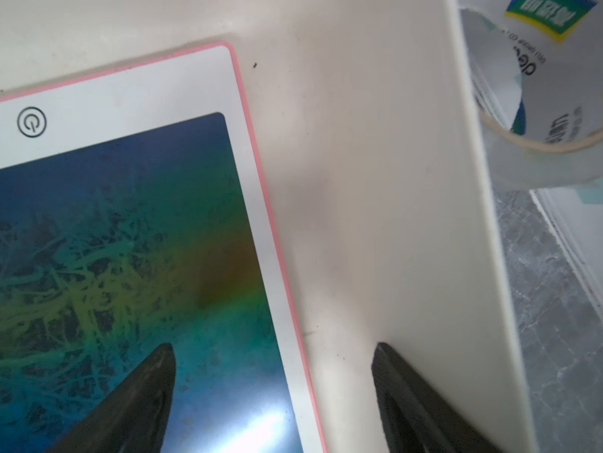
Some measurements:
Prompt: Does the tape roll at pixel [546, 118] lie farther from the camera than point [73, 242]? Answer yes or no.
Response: yes

